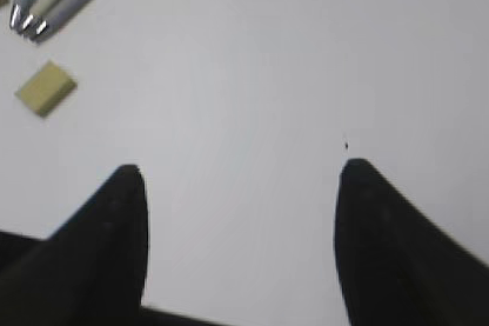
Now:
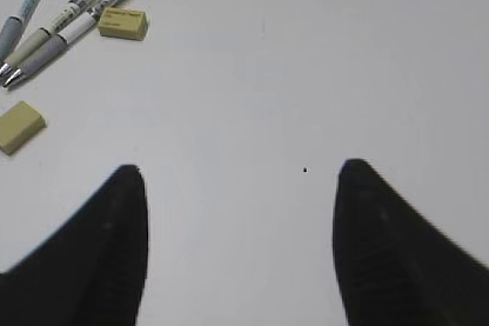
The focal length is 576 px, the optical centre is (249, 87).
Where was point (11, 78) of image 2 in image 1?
[37, 31]
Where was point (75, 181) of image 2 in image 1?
[108, 151]
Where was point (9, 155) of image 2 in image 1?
[42, 117]
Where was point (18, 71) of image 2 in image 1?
[44, 23]
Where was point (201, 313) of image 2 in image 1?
[231, 296]
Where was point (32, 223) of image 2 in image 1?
[67, 193]
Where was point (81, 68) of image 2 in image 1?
[110, 19]
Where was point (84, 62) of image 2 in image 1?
[112, 12]
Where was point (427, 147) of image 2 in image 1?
[480, 129]
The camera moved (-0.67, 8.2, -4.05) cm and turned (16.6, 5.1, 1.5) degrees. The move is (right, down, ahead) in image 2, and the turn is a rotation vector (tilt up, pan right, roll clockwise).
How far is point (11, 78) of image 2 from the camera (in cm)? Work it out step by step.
In image 1: (37, 31)
Lens distortion: small
Corrected for the turn = (37, 31) rotated by (-16.6, -5.1, -1.5) degrees = (-27, 207)
Disparity in y = 207 - 78 = 129 px
Pixels from centre = 207 - 87 = 120 px
Depth = (focal length * move down - pixels from centre * move ahead) / disparity = (576 * 8.2 - 120 * (-4.05)) / 129 = (4723.2 - (-486)) / 129 = 5209.2 / 129 = 40.4 cm
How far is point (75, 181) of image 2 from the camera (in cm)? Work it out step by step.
In image 1: (108, 151)
Lens distortion: small
Corrected for the turn = (108, 151) rotated by (-16.6, -5.1, -1.5) degrees = (42, 340)
Disparity in y = 340 - 181 = 159 px
Pixels from centre = 340 - 87 = 253 px
Depth = (focal length * move down - pixels from centre * move ahead) / disparity = (576 * 8.2 - 253 * (-4.05)) / 159 = (4723.2 - (-1024.65)) / 159 = 5747.85 / 159 = 36.2 cm
